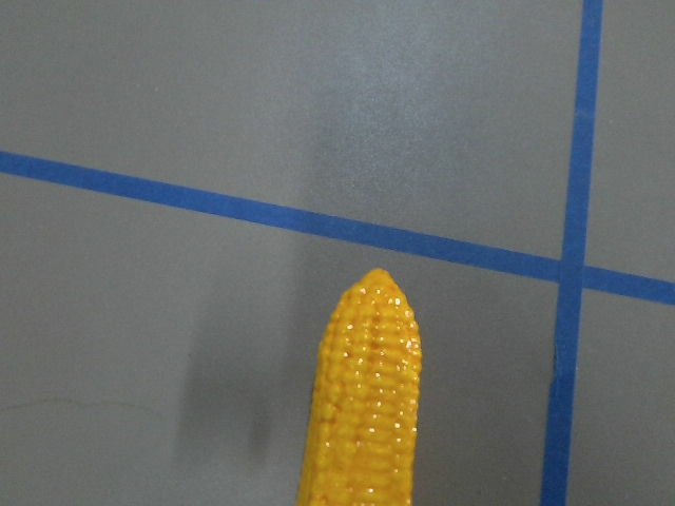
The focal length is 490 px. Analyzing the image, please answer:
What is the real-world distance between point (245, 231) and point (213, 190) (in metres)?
0.024

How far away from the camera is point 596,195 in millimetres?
220

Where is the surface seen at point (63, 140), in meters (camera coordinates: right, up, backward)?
(-0.125, 0.051, -0.222)

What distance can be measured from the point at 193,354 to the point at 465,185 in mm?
140

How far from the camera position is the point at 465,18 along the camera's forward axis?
0.792 feet

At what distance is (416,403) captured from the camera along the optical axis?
0.165m

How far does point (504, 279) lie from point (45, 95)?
227mm

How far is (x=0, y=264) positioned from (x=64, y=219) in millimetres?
32

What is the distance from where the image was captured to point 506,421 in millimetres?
197

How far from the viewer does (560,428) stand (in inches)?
7.73

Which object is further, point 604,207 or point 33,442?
point 604,207

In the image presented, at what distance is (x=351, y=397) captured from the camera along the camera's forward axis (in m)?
0.160

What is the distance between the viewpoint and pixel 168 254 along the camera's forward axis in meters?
0.211

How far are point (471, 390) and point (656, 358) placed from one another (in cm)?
8.0

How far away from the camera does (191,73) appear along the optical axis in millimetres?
232

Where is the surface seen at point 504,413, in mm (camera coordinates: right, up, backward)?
(68, -66, -198)

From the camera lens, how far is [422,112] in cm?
22.9

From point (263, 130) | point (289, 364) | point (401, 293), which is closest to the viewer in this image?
point (401, 293)

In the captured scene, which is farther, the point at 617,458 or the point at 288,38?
the point at 288,38

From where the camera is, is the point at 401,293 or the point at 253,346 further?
the point at 253,346

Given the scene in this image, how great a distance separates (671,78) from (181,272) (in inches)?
9.79

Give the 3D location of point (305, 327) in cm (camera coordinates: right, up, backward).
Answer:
(-1.4, -3.2, -20.4)

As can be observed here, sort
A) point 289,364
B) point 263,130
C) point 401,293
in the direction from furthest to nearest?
1. point 263,130
2. point 289,364
3. point 401,293
